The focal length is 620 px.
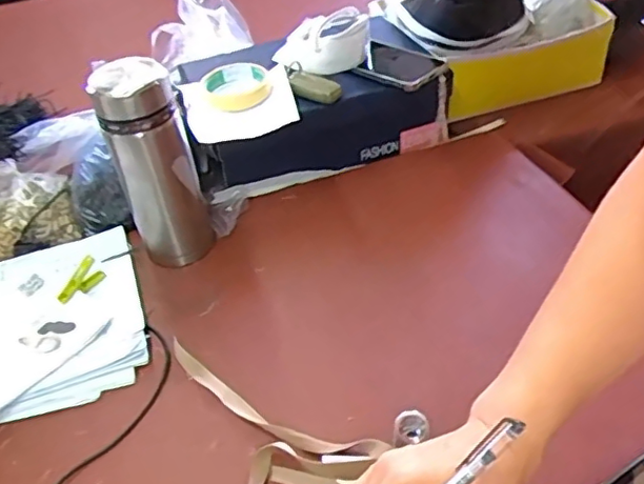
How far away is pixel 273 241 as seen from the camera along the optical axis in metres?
0.734

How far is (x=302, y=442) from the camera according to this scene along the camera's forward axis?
0.533 meters

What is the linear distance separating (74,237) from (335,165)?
1.133 feet

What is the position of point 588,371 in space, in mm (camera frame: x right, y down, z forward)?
(170, 83, 396)

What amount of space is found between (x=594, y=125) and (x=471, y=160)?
0.204 m

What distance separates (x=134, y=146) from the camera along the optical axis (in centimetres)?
61.7

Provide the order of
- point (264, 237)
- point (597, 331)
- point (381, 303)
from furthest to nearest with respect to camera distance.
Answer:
point (264, 237), point (381, 303), point (597, 331)

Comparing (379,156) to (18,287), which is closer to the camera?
(18,287)

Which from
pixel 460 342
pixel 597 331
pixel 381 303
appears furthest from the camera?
pixel 381 303

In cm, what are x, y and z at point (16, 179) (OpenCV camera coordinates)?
(-39.8, -8.1, 80.7)

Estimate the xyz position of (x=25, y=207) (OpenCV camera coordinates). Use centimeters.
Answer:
(-36.5, -4.2, 76.3)

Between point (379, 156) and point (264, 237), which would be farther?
point (379, 156)

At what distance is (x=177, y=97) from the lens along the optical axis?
62.2 cm

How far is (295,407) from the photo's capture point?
56.3cm

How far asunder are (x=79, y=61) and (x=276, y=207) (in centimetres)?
97.2

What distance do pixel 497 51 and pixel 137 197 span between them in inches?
20.13

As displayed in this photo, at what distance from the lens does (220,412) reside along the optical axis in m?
0.574

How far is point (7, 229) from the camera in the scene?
2.486 ft

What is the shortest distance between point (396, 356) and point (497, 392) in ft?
0.615

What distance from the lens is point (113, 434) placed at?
1.856 feet

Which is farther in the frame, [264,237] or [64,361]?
[264,237]

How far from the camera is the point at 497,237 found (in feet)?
2.313

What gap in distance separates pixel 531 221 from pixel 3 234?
62.9 cm
